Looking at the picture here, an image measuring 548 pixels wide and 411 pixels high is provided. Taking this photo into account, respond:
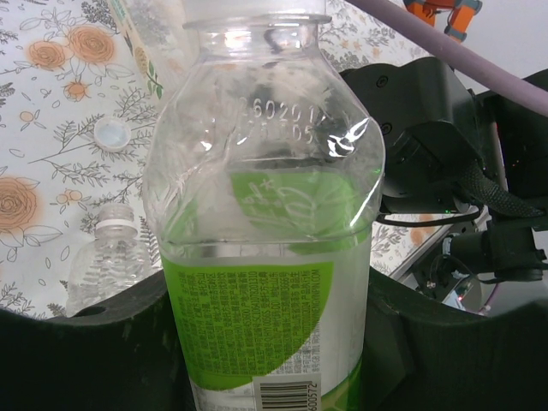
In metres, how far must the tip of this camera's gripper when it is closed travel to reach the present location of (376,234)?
0.349

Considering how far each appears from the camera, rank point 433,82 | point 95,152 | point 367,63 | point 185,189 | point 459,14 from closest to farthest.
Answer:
point 185,189
point 433,82
point 95,152
point 367,63
point 459,14

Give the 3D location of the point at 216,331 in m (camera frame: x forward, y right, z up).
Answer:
(0.077, -0.013, -0.029)

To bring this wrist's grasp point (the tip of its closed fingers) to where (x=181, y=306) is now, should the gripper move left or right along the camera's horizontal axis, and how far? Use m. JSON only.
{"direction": "left", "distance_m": 0.022}

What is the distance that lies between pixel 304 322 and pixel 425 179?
14.3 centimetres

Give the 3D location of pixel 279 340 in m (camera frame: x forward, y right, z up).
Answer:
(0.076, 0.002, -0.031)

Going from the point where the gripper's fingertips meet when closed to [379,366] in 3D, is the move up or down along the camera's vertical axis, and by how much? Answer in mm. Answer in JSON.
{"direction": "down", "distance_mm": 17}

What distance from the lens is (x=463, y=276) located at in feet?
1.731

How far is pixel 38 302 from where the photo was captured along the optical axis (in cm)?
25.6

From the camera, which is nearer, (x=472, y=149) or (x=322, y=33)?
(x=472, y=149)

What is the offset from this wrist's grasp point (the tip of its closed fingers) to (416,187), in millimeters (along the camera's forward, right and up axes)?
(42, 82, 30)

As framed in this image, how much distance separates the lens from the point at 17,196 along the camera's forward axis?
0.870ft

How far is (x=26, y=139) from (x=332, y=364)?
0.309 meters

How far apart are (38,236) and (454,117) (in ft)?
0.982

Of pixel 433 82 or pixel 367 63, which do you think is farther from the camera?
pixel 367 63

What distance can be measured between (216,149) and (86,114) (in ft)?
0.960

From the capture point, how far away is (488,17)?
0.640 metres

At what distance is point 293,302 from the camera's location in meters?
0.073

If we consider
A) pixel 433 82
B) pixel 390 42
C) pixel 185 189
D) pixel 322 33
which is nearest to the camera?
pixel 185 189

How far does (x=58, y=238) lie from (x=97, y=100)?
0.134 meters

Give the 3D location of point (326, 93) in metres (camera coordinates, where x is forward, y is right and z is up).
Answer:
(0.077, 0.013, 0.026)

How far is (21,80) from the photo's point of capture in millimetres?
286

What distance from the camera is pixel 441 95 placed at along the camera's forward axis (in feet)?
0.485

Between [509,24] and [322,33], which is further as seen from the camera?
[509,24]

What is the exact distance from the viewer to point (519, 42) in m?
0.620

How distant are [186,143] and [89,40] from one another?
33.1 cm

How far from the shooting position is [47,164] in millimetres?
281
